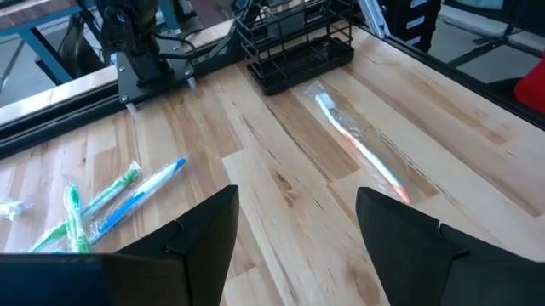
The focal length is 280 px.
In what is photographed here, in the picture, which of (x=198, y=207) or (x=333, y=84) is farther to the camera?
(x=333, y=84)

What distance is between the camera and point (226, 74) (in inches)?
18.64

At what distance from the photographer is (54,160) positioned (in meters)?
0.41

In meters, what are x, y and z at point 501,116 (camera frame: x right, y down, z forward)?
(0.254, -0.044, 0.305)

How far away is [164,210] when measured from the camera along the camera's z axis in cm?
31.0

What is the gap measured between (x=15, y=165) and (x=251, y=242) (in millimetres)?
409

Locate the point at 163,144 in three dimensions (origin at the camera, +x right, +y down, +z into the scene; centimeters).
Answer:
(-15.3, -1.5, 38.4)

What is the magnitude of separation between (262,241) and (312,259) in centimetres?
5.0

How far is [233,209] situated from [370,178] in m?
0.22

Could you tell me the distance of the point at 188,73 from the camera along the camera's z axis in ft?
1.48

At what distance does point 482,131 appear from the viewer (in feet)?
0.98

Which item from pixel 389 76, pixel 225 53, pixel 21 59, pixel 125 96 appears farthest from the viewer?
pixel 21 59

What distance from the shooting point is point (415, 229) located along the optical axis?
7.0 centimetres

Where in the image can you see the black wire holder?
(294,42)

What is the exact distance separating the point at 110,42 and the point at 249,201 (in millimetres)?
317

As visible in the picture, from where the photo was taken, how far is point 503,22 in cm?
179.8

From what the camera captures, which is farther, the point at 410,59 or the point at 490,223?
the point at 410,59

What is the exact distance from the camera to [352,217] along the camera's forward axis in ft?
0.86
